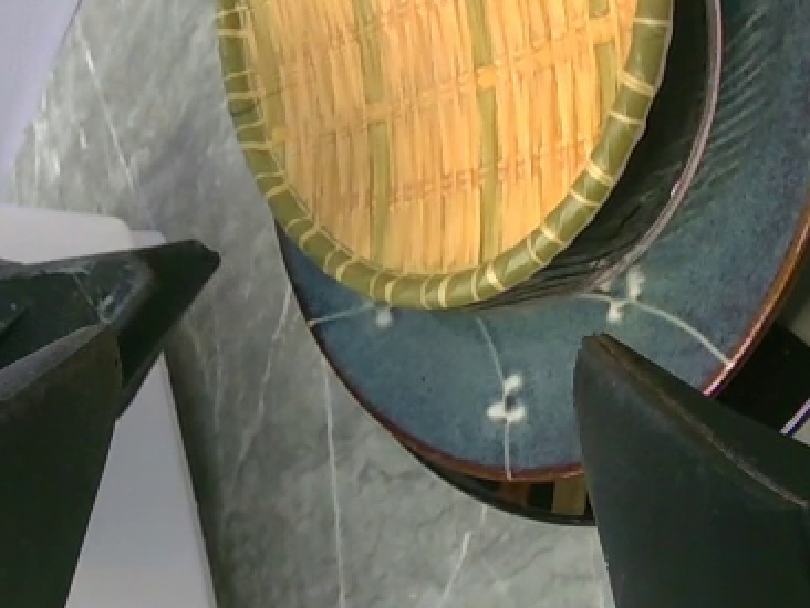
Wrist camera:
Along where the gripper points, the separation between its tips and the dark teal plate near (x=470, y=385) is 54 mm.
In this image, the dark teal plate near (x=470, y=385) sits on the gripper's right.
